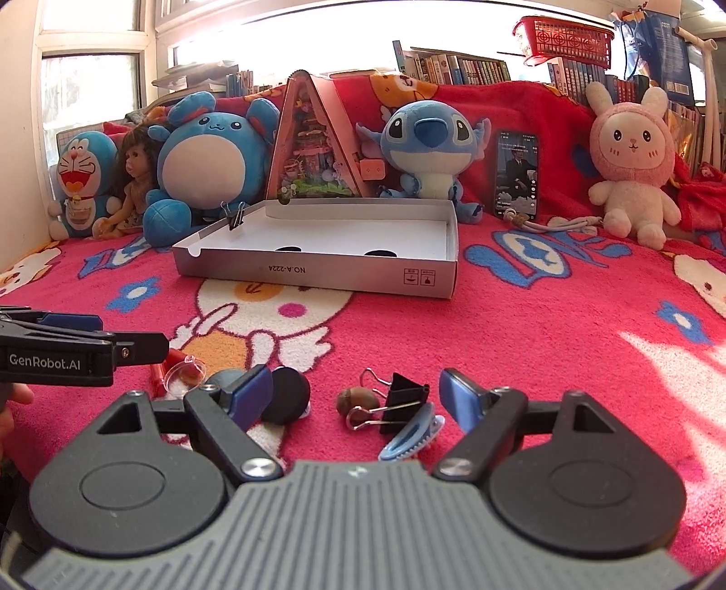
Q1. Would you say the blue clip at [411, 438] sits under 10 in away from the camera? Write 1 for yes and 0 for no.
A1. 1

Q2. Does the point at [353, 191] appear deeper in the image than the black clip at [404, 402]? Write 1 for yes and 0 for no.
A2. 1

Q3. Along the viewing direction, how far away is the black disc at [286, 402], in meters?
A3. 0.173

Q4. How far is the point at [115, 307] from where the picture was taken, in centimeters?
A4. 29.6

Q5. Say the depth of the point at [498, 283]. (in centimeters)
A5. 30.7

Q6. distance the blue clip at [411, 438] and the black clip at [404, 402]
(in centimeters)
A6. 1.9

